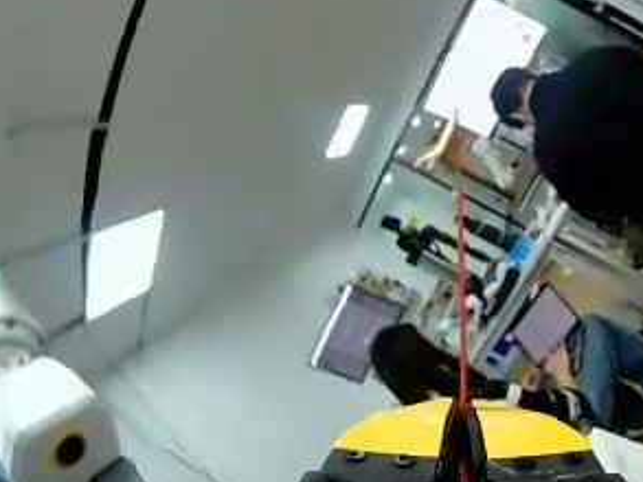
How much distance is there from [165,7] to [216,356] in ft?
8.220

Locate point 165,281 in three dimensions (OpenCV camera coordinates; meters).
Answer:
(-1.136, 0.296, 3.199)

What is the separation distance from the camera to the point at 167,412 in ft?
9.296

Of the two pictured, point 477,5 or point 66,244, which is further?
point 66,244

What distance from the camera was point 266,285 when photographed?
4575 millimetres

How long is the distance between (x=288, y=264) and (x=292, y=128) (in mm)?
1798

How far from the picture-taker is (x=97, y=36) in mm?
1633

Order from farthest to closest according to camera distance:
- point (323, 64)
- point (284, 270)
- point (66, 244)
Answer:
point (284, 270), point (323, 64), point (66, 244)

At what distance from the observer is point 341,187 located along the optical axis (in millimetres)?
5332

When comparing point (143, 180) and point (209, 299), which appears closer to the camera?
point (143, 180)

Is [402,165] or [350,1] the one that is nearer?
[350,1]

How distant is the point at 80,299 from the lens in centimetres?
239.9

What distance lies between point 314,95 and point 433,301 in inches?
111.45

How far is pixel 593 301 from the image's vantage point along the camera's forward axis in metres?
2.726

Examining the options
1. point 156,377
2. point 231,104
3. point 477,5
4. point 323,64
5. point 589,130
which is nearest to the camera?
point 589,130

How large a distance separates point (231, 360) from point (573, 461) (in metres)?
3.638

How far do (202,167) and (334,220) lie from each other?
2826 mm

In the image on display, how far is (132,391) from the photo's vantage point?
2.873 meters

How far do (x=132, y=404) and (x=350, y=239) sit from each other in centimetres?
350.2

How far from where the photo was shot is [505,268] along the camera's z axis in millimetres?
1755

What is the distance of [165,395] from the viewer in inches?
116.65

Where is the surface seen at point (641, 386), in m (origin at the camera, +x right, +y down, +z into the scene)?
(1.057, 0.542, 1.259)

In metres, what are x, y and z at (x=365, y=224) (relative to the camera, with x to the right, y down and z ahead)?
(0.543, -0.203, 5.718)
